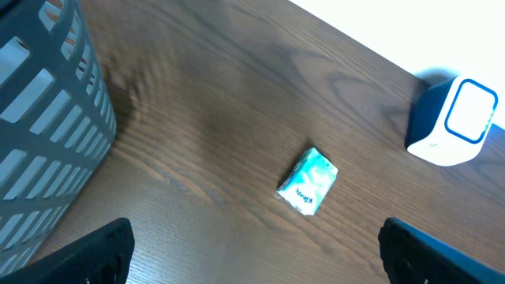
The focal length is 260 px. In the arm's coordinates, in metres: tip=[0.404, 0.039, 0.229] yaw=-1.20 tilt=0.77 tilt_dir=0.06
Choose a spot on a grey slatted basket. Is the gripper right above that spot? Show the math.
Grey slatted basket: at (57, 111)
Spot straight below the gripper: (197, 218)
Gap right in the picture ≈ -0.116 m
Gap up in the picture ≈ 0.076 m
Picture right, in the arm's axes = (cos(yaw), sin(yaw)) = (cos(-1.20), sin(-1.20)) = (0.362, -0.932)
Picture up, in the arm's axes = (-sin(yaw), cos(yaw)) = (0.932, 0.362)
Move = gap right · picture right + gap up · picture up = -0.116 · (0.362, -0.932) + 0.076 · (0.932, 0.362) = (0.029, 0.136) m
New position = tip + move = (0.404, 0.039) + (0.029, 0.136) = (0.433, 0.175) m
Distance to move = √(0.029² + 0.136²) = 0.139 m
Lined up (within 0.02 m)? 0.139 ≥ 0.02, so no
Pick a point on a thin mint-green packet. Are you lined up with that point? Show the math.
Thin mint-green packet: at (305, 186)
Spot straight below the gripper: (197, 218)
Gap right in the picture ≈ 0.131 m
Gap up in the picture ≈ 0.040 m
Picture right, in the arm's axes = (cos(yaw), sin(yaw)) = (cos(-1.20), sin(-1.20)) = (0.362, -0.932)
Picture up, in the arm's axes = (-sin(yaw), cos(yaw)) = (0.932, 0.362)
Move = gap right · picture right + gap up · picture up = 0.131 · (0.362, -0.932) + 0.040 · (0.932, 0.362) = (0.085, -0.108) m
New position = tip + move = (0.404, 0.039) + (0.085, -0.108) = (0.489, -0.069) m
Distance to move = √(0.085² + (-0.108)²) = 0.137 m
Lined up (within 0.02 m)? 0.137 ≥ 0.02, so no
